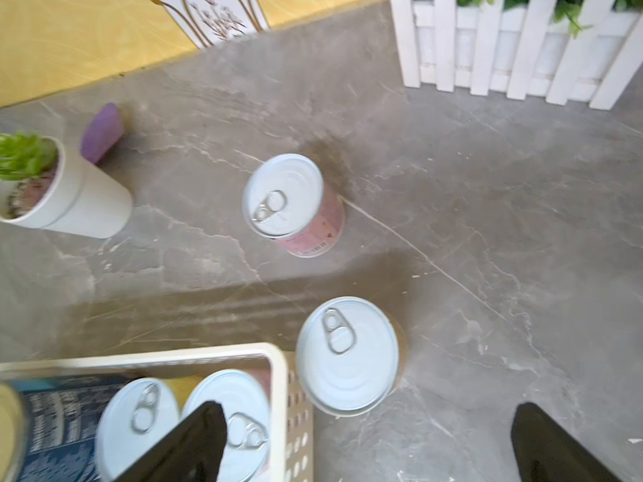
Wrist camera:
The pink can at column 294, row 209 appears at a camera distance of 11 inches.
Viewed through the wrist-mounted camera, the white perforated basket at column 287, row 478 is displaced vertically from the gripper's boresight by 5 inches down.
In the tool frame, the up-or-down offset from the tool line to the dark-labelled can at column 13, row 453 is 5 inches down.
The gap from the gripper tips to the short white-lidded can at column 351, row 341 is around 5 inches.
With the gripper as reference, the dark-labelled can at column 13, row 453 sits to the left.
Measured left/right from the fingertips, the white perforated basket sits 2 inches left.
Relative to the end effector, the pink can at column 294, row 209 falls on the left.
